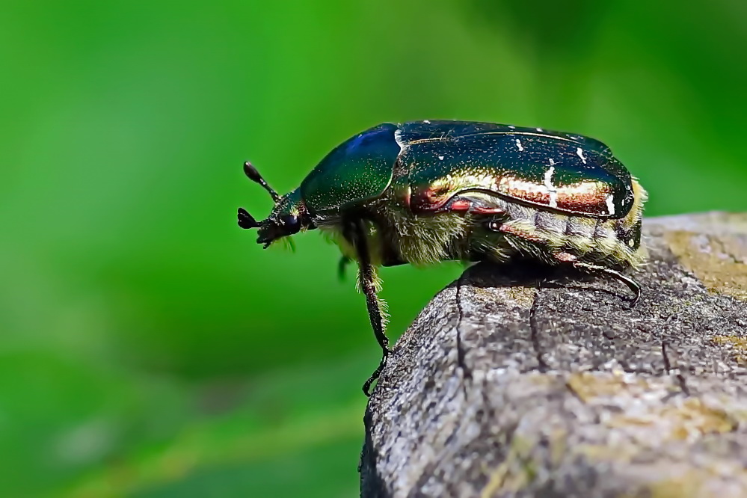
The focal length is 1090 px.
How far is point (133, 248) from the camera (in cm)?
5.8
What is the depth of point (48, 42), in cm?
5.8
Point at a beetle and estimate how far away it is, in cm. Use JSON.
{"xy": [463, 203], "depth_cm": 5.1}
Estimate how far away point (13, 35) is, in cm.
5.8
